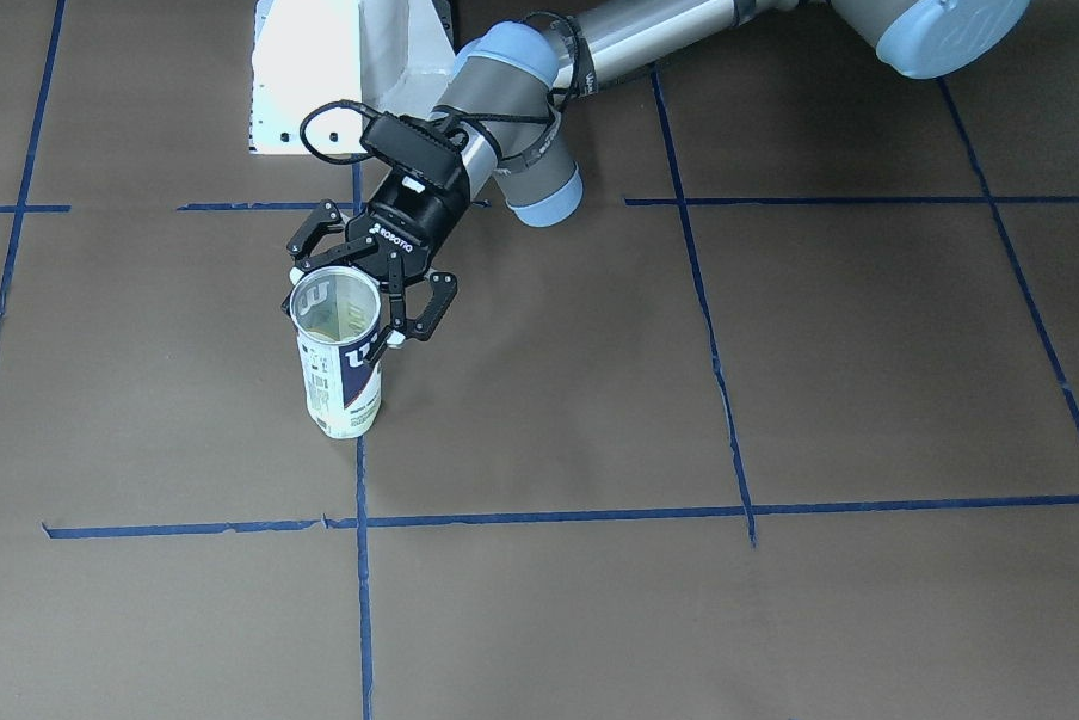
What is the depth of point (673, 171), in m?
1.041
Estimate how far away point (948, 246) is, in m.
1.014
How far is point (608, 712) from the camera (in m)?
0.770
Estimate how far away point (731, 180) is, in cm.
103.4
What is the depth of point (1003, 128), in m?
1.087
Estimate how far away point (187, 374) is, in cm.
89.1
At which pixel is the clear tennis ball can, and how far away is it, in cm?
(335, 309), 76.4 cm
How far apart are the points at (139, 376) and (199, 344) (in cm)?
7.4
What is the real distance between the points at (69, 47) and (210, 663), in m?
0.819
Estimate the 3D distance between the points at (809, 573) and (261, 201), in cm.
73.6
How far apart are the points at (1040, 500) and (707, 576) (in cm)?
38.4
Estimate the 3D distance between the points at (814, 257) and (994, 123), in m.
0.358
